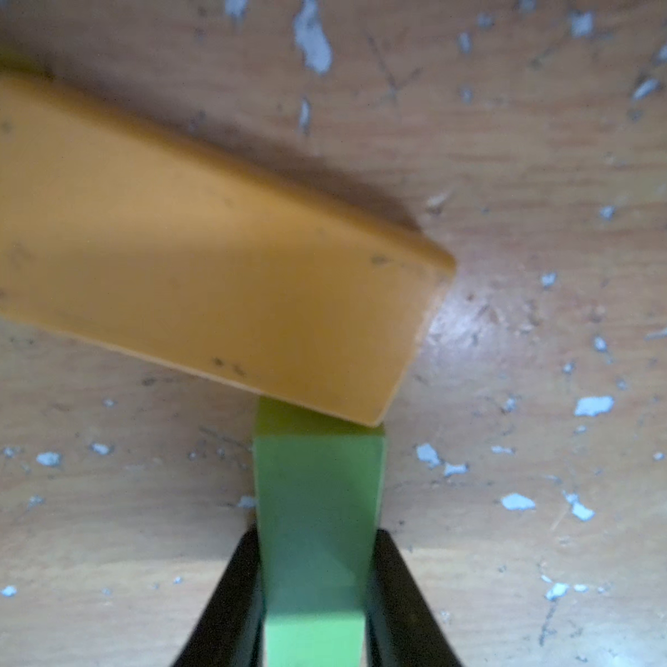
### how much to nudge the hand left or right for the green block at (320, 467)
Measure in millimeters.
2 mm to the right

### Which direction along the image's vertical axis must the gripper shift to point at the green block?
up

